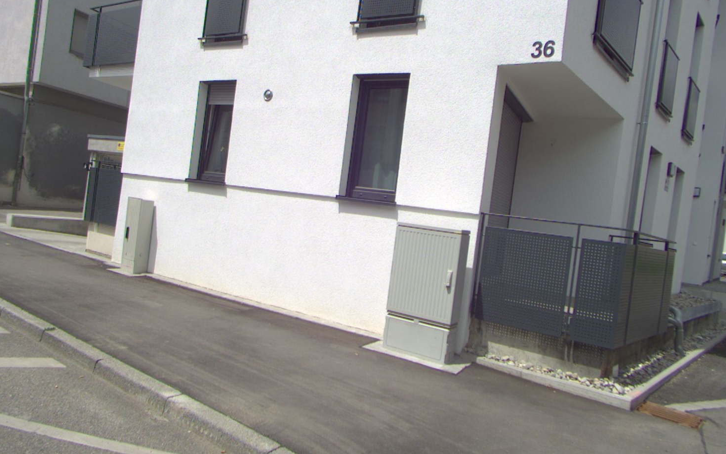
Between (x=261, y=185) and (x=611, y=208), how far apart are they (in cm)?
503

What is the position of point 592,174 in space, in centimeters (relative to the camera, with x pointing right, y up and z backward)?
(334, 74, -734)

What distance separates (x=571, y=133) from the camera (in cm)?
751

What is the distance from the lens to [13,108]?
14294 millimetres

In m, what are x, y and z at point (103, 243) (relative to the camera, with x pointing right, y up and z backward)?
(-4.96, -0.29, -9.07)

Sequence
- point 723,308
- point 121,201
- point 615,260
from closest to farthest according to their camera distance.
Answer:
point 615,260 < point 121,201 < point 723,308

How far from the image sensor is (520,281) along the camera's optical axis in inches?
213

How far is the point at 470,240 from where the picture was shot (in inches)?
214

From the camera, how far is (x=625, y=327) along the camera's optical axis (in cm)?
510

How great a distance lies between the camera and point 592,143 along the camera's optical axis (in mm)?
7365

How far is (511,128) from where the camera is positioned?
759 cm

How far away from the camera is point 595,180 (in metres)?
7.32

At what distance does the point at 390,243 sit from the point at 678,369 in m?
3.83

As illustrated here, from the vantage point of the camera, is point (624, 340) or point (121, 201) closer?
point (624, 340)

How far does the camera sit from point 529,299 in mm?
5328

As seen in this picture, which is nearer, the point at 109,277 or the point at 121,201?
the point at 109,277

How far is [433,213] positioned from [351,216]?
43.6 inches

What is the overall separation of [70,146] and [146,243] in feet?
34.5

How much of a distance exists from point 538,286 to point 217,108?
5617mm

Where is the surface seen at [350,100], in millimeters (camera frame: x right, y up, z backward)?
(-167, 1600, -6417)

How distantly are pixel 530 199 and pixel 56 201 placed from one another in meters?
15.2

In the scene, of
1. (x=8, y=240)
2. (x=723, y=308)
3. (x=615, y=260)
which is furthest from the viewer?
(x=723, y=308)

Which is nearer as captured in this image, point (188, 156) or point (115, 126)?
point (188, 156)
